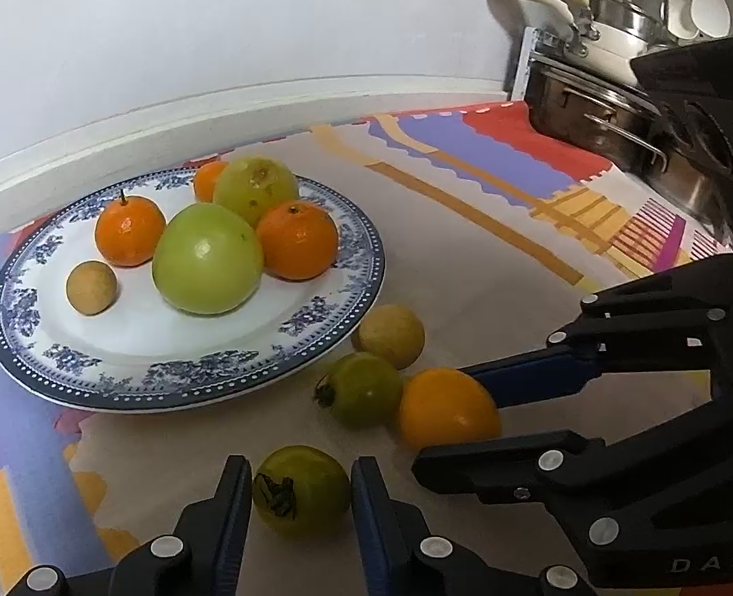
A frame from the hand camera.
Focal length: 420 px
1. What depth does the camera see the surface at column 100, row 349 at?
(A) 6 centimetres
(B) 4 centimetres
(C) 16 centimetres
(D) 10 centimetres
C
2. Work out how far the surface at column 163, row 406 is from the camera's viewpoint.
(A) 13 centimetres
(B) 42 centimetres
(C) 23 centimetres
A
3. From the camera, how far is the surface at column 193, row 349?
(A) 150 centimetres
(B) 35 centimetres
(C) 72 centimetres
(D) 17 centimetres
D
4. What is the depth value of the surface at column 45, row 259?
(A) 20 centimetres
(B) 30 centimetres
A
